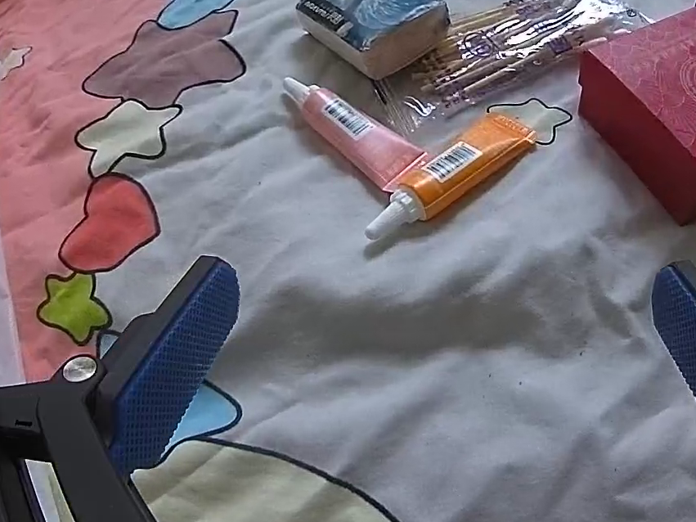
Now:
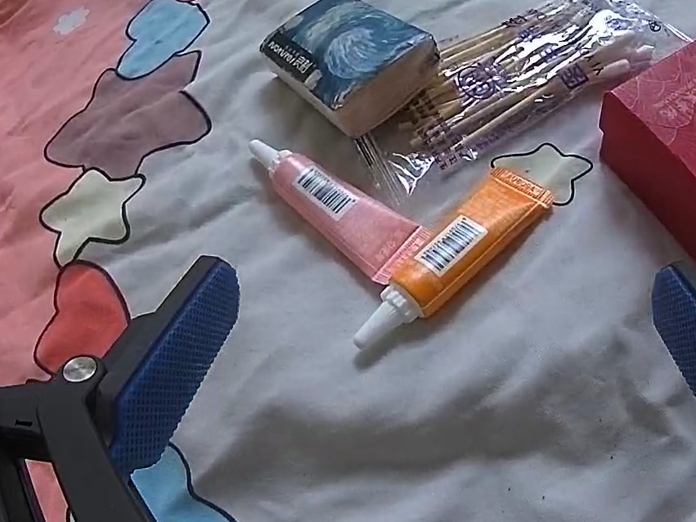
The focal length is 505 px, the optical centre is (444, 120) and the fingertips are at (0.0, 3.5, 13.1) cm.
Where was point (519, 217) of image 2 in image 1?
[508, 148]
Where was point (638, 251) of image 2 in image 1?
[605, 179]
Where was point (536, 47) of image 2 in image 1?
[531, 22]
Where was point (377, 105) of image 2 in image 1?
[397, 52]
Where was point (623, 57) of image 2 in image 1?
[603, 36]
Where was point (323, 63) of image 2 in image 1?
[354, 17]
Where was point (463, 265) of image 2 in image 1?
[461, 177]
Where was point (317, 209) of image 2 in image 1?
[340, 131]
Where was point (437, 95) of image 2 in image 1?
[446, 54]
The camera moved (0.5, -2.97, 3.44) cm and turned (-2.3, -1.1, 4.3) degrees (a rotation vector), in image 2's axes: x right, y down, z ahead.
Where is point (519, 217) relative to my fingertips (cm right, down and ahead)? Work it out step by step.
Match in image 1: (508, 148)
Lens distortion: small
With the camera's turn undone = (508, 148) rotated by (2.3, 1.1, -4.3) degrees = (519, 123)
Disparity in y = 123 - 217 = -94 px
Pixels from centre = 123 - 120 = 3 px
Depth = (focal length × move down - pixels from centre × move ahead) / disparity = (505 × (-2.97) - 3 × 3.44) / (-94) = (-1499.85 - 10.32) / (-94) = -1510.17 / (-94) = 16.1 cm
Right of the camera = (x - centre x) × depth / focal length = (519 - 444) × 16.1 / 505 = 2.4 cm
Down from the camera = (y - centre y) × depth / focal length = (217 - 120) × 16.1 / 505 = 3.1 cm
Offset = (right, down, depth) - fingertips = (2.4, 3.1, 16.1) - (0.0, 3.5, 13.1) = (2.4, -0.4, 3.0) cm
Between the fingers? no
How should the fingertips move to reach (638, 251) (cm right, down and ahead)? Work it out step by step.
Match in image 1: (605, 179)
Lens distortion: too large to triangulate
Depth by eye ≈ 14.5 cm
Right of the camera ≈ 6.0 cm
Down from the camera ≈ 4.1 cm
Offset = (right, down, depth) - fingertips = (6.0, 4.1, 14.5) - (0.0, 3.5, 13.1) = (6.0, 0.6, 1.4) cm
Between the fingers? no
